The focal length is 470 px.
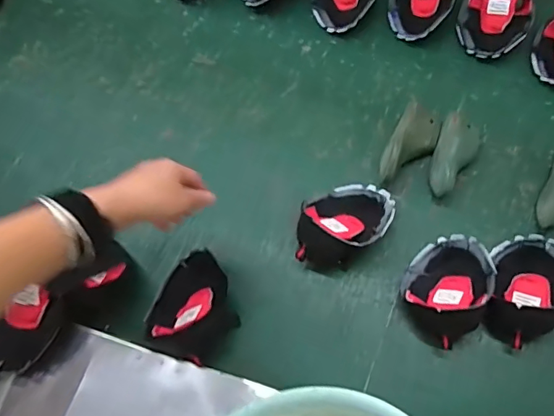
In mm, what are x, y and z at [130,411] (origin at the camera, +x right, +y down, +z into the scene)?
(-167, 241, 608)

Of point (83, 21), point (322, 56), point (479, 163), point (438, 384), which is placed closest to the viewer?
point (438, 384)

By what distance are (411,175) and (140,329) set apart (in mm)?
432

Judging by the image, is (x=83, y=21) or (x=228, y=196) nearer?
(x=228, y=196)

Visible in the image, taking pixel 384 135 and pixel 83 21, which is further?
pixel 83 21

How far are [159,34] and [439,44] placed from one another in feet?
1.57

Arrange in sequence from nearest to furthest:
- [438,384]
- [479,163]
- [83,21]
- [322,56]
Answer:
[438,384] → [479,163] → [322,56] → [83,21]

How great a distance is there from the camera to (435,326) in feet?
1.86

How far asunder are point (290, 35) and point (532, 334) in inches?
23.53

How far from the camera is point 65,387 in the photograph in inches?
25.04

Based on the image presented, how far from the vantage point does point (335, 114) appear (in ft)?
2.44

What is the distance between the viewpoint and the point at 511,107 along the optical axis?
69.9cm

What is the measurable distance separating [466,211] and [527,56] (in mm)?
297

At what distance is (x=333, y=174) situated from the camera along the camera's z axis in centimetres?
70.2

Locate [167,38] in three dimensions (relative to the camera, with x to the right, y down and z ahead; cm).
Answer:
(-17.7, -28.8, 83.8)

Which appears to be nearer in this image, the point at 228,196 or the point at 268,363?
the point at 268,363

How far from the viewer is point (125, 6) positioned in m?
0.88

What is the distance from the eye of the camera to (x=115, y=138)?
766 millimetres

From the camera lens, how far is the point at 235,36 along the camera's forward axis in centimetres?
82.8

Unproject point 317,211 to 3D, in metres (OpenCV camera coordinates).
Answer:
(0.062, 0.005, 0.674)

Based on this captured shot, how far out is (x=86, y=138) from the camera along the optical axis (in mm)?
770

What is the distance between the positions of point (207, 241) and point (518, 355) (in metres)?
0.45

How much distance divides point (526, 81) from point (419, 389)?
505 millimetres
